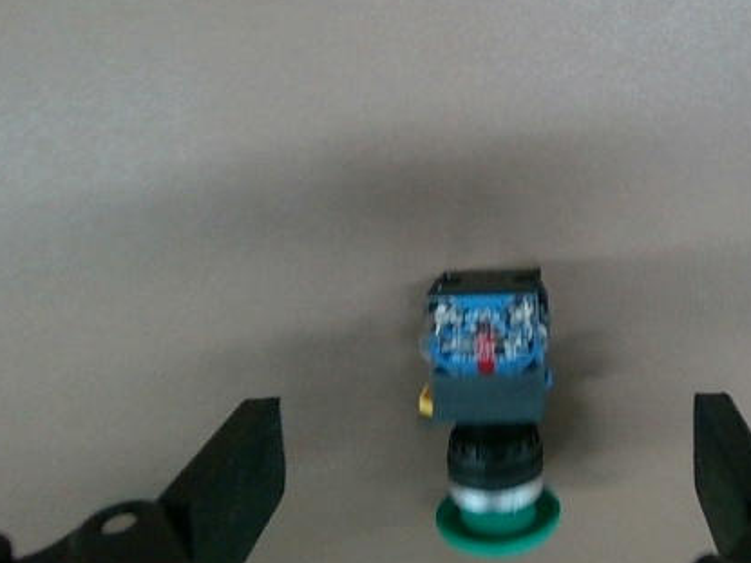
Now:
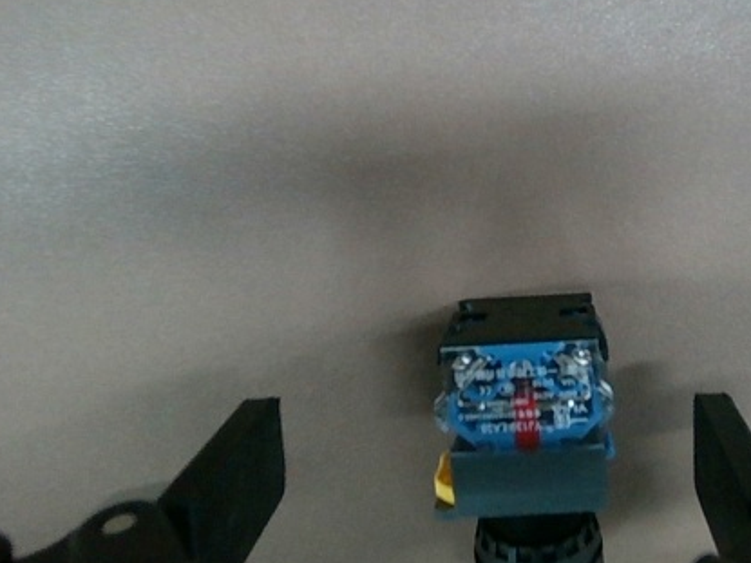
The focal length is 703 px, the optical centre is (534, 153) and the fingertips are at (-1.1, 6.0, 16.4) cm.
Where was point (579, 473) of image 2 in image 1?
[523, 394]
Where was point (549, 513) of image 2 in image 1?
[501, 422]
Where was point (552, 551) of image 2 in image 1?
[502, 450]
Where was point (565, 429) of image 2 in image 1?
[513, 361]
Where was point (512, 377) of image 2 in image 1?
[476, 320]
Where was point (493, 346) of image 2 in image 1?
[463, 296]
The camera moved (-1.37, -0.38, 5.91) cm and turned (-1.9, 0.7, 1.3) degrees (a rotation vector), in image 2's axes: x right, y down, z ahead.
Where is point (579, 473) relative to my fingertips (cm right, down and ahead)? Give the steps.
Match in image 1: (523, 394)
Lens distortion: small
Without the rotation = (523, 394) rotated by (1.9, -0.7, -1.3) degrees = (520, 369)
Disparity in y = 369 - 473 = -104 px
Pixels from centre = 369 - 153 = 216 px
Depth = (focal length · move down - pixels from centre · move ahead) / disparity = (703 · (-0.38) - 216 · 5.91) / (-104) = (-267.14 - 1276.56) / (-104) = -1543.7 / (-104) = 14.8 cm
Right of the camera = (x - centre x) · depth / focal length = (579 - 534) · 14.8 / 703 = 0.9 cm
Down from the camera = (y - centre y) · depth / focal length = (473 - 153) · 14.8 / 703 = 6.7 cm
From the fingertips = (right, down, depth) - fingertips = (0.9, 6.7, 14.8) - (-1.1, 6.0, 16.4) = (2.0, 0.7, -1.6) cm
If I closed now, would that point be between the fingertips? maybe
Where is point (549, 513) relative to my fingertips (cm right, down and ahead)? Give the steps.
Match in image 1: (501, 422)
Lens distortion: small
Without the rotation = (501, 422) rotated by (1.9, -0.7, -1.3) degrees = (499, 397)
Disparity in y = 397 - 513 = -116 px
Pixels from centre = 397 - 153 = 244 px
Depth = (focal length · move down - pixels from centre · move ahead) / disparity = (703 · (-0.38) - 244 · 5.91) / (-116) = (-267.14 - 1442.04) / (-116) = -1709.18 / (-116) = 14.7 cm
Right of the camera = (x - centre x) · depth / focal length = (549 - 534) · 14.7 / 703 = 0.3 cm
Down from the camera = (y - centre y) · depth / focal length = (513 - 153) · 14.7 / 703 = 7.5 cm
From the fingertips = (right, down, depth) - fingertips = (0.3, 7.5, 14.7) - (-1.1, 6.0, 16.4) = (1.4, 1.5, -1.7) cm
If I closed now, would that point be between the fingertips? maybe
